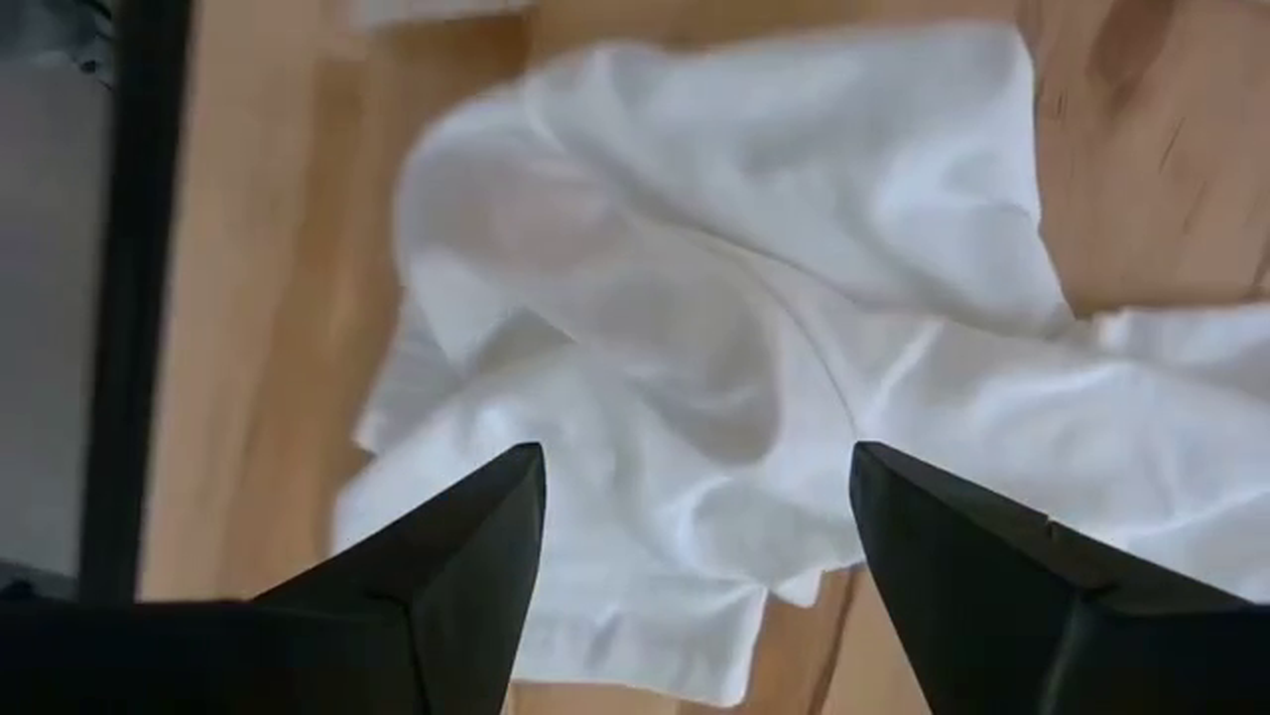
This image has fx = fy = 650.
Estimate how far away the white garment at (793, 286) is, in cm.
18.9
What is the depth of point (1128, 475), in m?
0.19
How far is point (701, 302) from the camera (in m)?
0.19
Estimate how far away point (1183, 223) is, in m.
0.18
